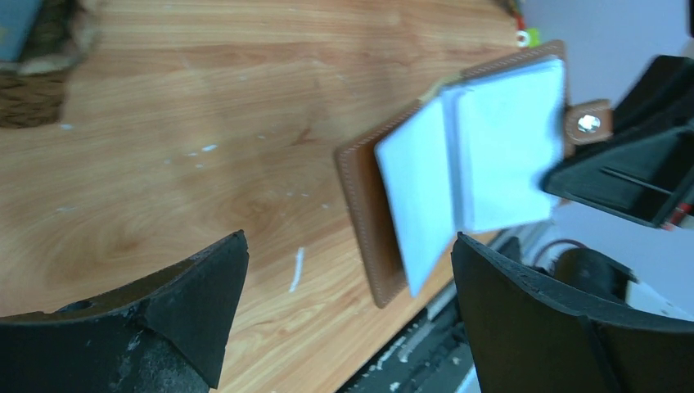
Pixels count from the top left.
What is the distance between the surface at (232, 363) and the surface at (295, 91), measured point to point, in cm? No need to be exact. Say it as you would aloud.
twenty centimetres
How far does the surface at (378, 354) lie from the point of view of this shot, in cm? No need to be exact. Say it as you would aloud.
thirty-three centimetres
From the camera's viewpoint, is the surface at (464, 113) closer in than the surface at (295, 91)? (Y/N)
Y
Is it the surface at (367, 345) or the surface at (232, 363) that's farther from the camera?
the surface at (367, 345)
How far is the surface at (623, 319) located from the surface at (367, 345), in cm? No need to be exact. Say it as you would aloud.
twenty-eight centimetres
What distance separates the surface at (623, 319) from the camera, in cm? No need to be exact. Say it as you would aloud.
seven centimetres
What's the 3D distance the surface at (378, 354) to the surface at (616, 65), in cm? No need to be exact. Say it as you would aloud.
fifty-nine centimetres
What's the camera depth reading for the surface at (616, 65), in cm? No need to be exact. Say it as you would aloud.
fifty-seven centimetres
